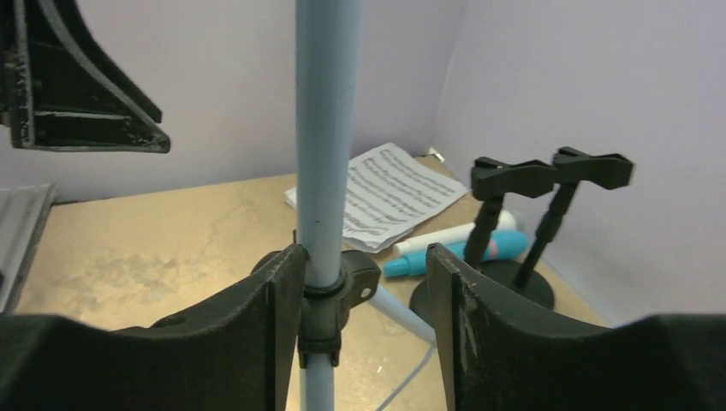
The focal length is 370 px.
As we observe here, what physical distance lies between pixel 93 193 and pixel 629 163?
78.7 centimetres

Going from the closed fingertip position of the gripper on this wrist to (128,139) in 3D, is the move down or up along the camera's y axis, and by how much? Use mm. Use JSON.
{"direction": "up", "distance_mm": 66}

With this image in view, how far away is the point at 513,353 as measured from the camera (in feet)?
0.20

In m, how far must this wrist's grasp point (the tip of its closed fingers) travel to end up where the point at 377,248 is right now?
0.40

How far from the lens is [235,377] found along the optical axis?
7.3cm

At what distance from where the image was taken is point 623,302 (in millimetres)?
512

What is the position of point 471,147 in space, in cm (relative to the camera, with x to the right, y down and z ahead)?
(20.6, -13.0, 75.7)

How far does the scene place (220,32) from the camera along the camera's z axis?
56.5cm

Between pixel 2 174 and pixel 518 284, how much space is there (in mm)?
796

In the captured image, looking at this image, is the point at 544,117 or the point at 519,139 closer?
the point at 544,117

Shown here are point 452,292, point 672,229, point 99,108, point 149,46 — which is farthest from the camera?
point 149,46

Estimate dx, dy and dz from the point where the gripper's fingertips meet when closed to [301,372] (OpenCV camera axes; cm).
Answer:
(-2.8, 5.3, 0.9)

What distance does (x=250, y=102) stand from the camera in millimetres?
648

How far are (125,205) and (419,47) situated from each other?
594 millimetres

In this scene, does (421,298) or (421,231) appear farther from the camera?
(421,231)

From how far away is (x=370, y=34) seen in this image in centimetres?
66.6

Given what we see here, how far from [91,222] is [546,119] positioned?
0.72 metres

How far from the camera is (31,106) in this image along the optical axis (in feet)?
0.71

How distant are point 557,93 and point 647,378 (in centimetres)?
61.8

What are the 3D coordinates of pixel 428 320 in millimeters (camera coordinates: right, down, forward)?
(73, 137, 466)

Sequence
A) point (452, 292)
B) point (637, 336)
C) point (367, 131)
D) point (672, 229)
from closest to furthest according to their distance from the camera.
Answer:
point (637, 336) < point (452, 292) < point (672, 229) < point (367, 131)

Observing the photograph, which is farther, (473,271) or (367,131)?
(367,131)

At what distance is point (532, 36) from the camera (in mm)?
587

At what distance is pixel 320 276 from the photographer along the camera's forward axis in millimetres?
152

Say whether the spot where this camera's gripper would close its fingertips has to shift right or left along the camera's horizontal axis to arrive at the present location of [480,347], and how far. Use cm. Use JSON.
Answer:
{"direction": "right", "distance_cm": 2.5}

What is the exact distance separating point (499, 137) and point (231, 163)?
1.646 feet

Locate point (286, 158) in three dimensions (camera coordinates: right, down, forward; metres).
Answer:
(-0.167, -0.106, 0.746)
